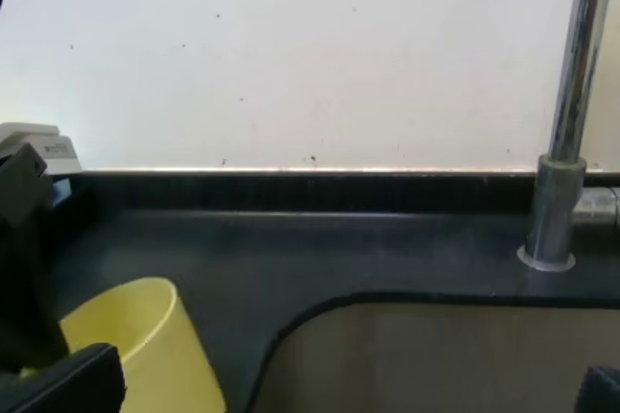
With the camera turned upside down around its lens axis, which side of the yellow cup at <132, 317> would the faucet at <570, 204> be on, left or right?
[1] right [2] left

2

If you're looking at the yellow cup at <132, 317> in the image and want to look at the faucet at <570, 204> next, which way do you shift your gaze, left or right?
[1] left [2] right

2

